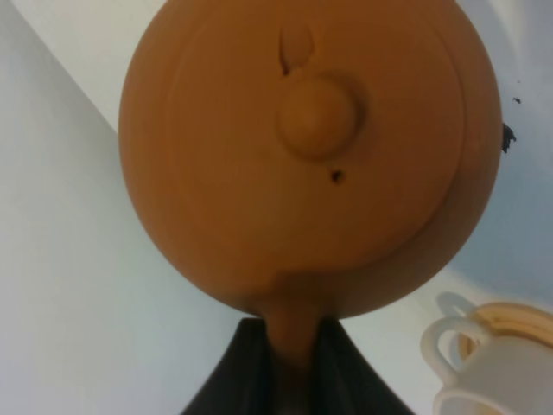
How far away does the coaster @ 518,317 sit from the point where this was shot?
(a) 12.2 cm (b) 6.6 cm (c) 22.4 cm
c
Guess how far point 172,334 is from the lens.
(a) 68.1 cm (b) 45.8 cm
b
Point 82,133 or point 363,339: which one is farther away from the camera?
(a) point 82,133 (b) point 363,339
a
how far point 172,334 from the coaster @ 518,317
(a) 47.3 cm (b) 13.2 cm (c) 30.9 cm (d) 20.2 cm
c
